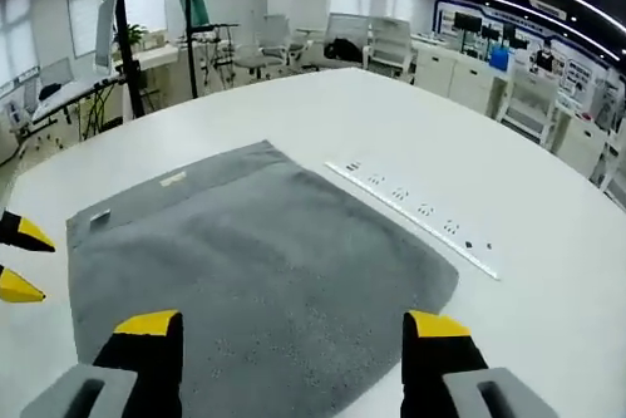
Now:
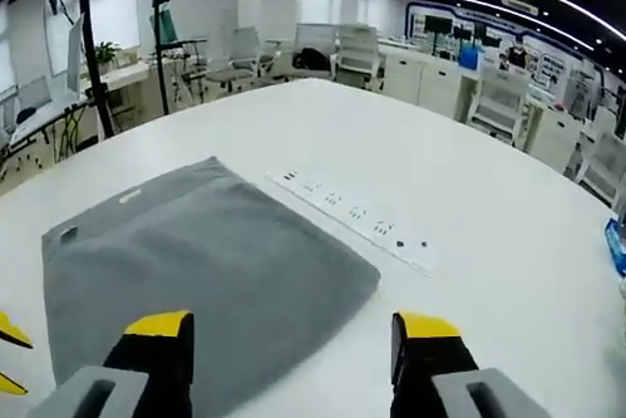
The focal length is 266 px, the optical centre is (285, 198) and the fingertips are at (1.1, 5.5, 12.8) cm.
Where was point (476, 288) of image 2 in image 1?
[533, 292]
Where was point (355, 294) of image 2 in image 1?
[435, 297]
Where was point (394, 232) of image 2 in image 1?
[462, 232]
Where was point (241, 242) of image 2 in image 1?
[309, 235]
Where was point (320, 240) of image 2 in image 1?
[397, 236]
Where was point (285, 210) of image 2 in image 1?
[356, 202]
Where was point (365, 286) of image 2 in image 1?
[443, 288]
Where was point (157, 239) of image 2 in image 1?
[207, 228]
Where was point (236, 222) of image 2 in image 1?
[301, 213]
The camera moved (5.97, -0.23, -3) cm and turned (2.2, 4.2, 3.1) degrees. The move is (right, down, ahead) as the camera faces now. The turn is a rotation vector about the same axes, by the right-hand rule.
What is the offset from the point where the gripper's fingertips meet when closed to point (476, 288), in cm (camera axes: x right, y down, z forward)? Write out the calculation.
Same point in image 1: (533, 292)
Lens distortion: too large to triangulate
Estimated depth ~ 23.7 cm
Right of the camera ~ 22.1 cm
Down from the camera ~ 10.4 cm
Offset = (right, down, depth) - fingertips = (22.1, 10.4, 23.7) - (1.1, 5.5, 12.8) = (21.0, 4.9, 10.9) cm
Would the fingertips close on that exact spot? no
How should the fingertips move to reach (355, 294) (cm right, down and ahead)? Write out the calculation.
Same point in image 1: (435, 297)
Lens distortion: too large to triangulate
Estimated depth ~ 24.8 cm
Right of the camera ~ 7.0 cm
Down from the camera ~ 9.7 cm
Offset = (right, down, depth) - fingertips = (7.0, 9.7, 24.8) - (1.1, 5.5, 12.8) = (5.9, 4.2, 12.0) cm
Would the fingertips close on that exact spot? no
